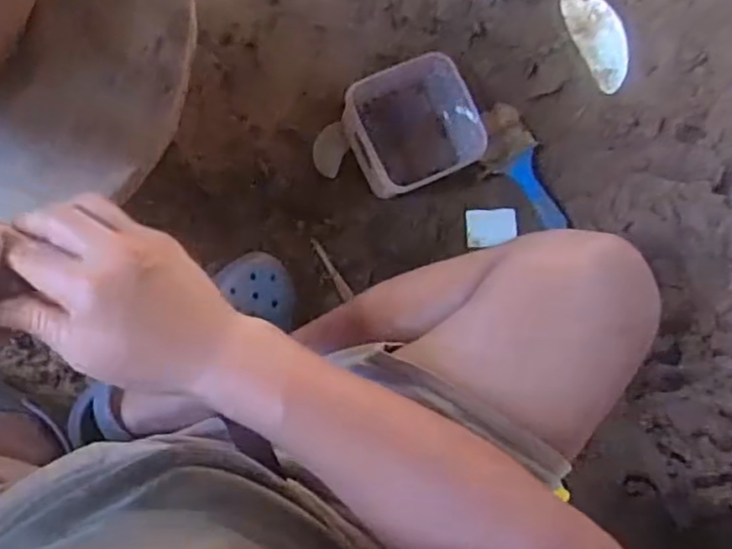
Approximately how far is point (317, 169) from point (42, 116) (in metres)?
0.356

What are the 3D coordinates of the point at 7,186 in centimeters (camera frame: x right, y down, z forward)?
(-27.2, -6.7, 49.2)

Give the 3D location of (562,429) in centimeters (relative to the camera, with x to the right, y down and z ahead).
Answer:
(14.3, 11.4, 49.8)

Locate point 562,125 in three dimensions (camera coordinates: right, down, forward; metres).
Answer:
(0.248, -0.190, 0.864)

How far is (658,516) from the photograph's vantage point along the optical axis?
33.45 inches

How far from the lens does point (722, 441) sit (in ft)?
2.482

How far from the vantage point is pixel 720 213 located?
80.2 centimetres

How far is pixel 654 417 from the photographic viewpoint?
799mm

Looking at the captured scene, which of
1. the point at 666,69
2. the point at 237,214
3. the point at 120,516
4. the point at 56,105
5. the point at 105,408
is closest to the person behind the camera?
the point at 120,516

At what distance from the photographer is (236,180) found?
2.597ft

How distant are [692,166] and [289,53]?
1.692ft

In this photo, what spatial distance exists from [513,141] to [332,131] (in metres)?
0.217

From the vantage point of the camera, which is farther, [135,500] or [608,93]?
[608,93]

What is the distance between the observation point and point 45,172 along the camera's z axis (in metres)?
0.499

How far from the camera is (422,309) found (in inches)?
21.50

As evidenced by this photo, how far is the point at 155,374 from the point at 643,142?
71.7 cm

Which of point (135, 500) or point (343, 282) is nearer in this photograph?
point (135, 500)

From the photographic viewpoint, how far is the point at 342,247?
801 mm

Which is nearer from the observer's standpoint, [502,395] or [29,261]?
[29,261]

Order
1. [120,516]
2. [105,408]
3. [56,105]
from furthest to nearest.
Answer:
[105,408]
[56,105]
[120,516]

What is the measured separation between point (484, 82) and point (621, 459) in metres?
0.508

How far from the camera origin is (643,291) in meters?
0.524

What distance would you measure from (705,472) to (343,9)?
27.21 inches
